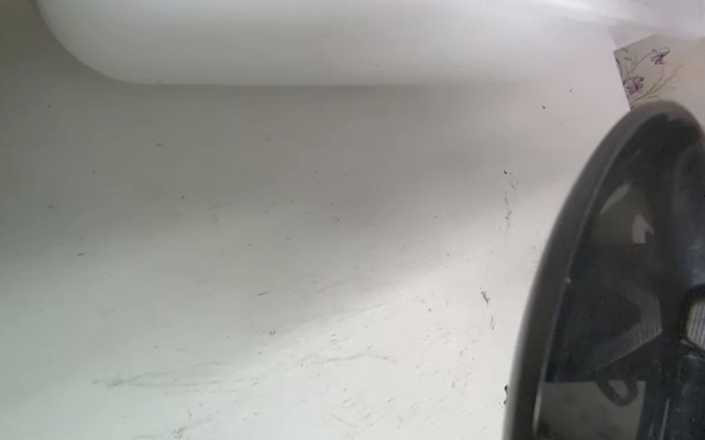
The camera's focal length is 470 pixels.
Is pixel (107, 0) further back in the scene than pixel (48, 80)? Nope
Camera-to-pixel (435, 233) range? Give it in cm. 31.1
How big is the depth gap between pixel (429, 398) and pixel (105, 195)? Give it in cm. 6.2
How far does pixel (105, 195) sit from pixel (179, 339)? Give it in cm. 6.3
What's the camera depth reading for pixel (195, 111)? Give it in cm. 24.5
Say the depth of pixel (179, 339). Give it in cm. 22.1
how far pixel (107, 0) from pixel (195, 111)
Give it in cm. 7.9
